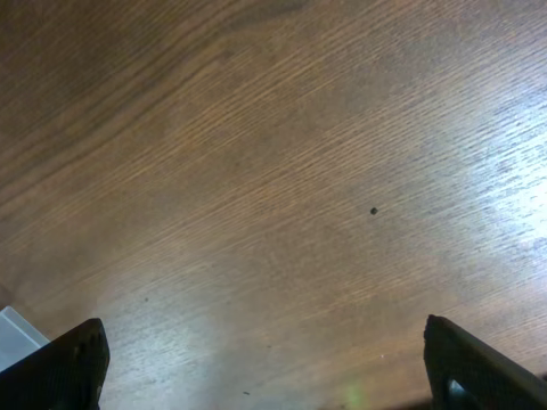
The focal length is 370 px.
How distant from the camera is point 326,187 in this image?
22.9 cm

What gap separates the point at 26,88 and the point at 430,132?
0.783ft

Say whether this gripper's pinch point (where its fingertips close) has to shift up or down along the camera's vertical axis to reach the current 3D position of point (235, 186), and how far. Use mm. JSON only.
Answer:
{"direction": "up", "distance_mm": 46}

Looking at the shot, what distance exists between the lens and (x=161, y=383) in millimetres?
316

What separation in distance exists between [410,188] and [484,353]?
16.3cm

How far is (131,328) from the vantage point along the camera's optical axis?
0.29 m

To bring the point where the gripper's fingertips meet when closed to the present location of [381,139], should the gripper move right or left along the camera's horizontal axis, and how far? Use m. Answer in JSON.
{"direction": "right", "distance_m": 0.066}

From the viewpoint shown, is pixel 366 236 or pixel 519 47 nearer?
pixel 519 47

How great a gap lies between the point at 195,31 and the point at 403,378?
28.9cm

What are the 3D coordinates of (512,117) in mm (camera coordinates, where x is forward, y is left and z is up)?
(206, -130, 48)

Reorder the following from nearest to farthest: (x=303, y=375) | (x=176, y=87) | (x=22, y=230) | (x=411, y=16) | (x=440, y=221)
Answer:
(x=411, y=16)
(x=176, y=87)
(x=440, y=221)
(x=22, y=230)
(x=303, y=375)

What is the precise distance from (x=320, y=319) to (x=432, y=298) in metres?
0.08

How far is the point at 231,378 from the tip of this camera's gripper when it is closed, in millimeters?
241

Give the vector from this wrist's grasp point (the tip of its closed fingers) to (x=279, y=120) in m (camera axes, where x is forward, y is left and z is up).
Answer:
(0.119, -0.008, 0.083)

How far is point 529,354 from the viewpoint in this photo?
27.6cm

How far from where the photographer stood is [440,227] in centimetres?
23.6

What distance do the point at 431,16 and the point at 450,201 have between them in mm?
105

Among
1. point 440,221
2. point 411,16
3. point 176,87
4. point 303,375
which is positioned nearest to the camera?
point 411,16

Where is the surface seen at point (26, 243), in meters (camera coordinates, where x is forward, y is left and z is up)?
(0.263, 0.182, -0.028)

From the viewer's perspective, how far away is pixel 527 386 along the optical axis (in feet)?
0.21

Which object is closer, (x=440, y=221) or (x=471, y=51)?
(x=471, y=51)

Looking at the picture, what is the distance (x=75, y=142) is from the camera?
227mm

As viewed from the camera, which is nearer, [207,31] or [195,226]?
[207,31]

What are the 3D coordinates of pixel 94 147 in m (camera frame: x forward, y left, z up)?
(0.228, 0.113, 0.036)

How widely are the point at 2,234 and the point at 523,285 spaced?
36.6 cm

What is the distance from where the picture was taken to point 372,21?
0.19m

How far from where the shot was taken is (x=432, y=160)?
0.716 feet
